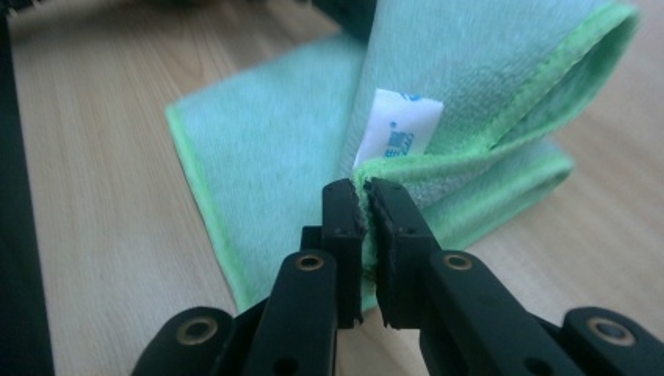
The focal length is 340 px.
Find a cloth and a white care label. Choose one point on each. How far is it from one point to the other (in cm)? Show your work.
Cloth: at (512, 58), depth ≈ 9.5 cm
White care label: at (404, 116), depth ≈ 10.5 cm
Gap in the image plane ≈ 3.2 cm
Depth gap = 10.5 - 9.5 = 1.0 cm
Total distance = sqrt(gap in the image plane^2 + depth gap^2) = sqrt(3.2^2 + 1.0^2) = 3.4 cm
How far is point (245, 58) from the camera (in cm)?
18.9
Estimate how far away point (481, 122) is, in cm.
10.3
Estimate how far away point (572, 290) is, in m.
0.116
